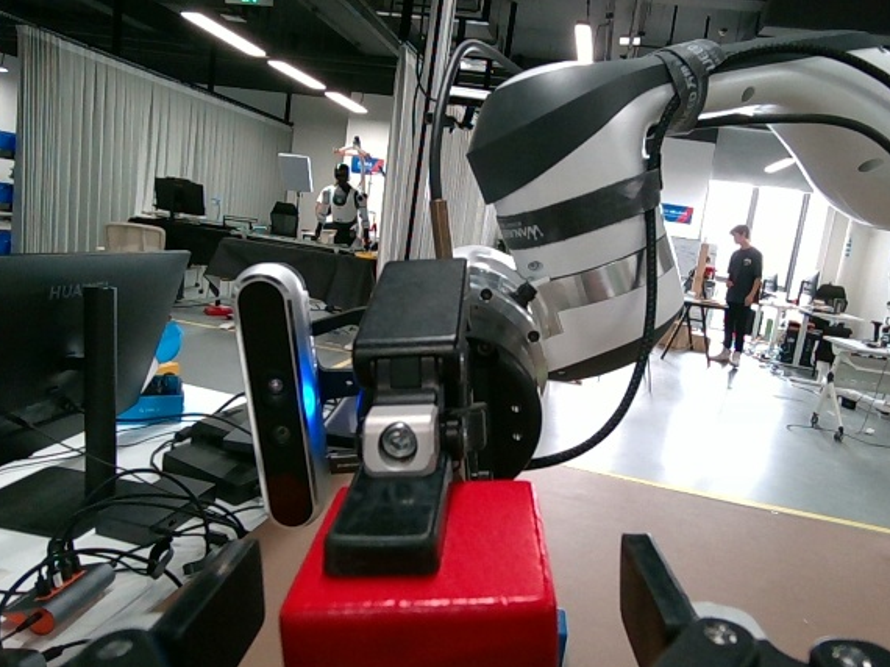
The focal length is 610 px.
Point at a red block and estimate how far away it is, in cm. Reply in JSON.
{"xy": [475, 624], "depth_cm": 14.2}
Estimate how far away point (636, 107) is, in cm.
32.5
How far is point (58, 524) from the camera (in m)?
0.836
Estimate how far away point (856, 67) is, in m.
0.364
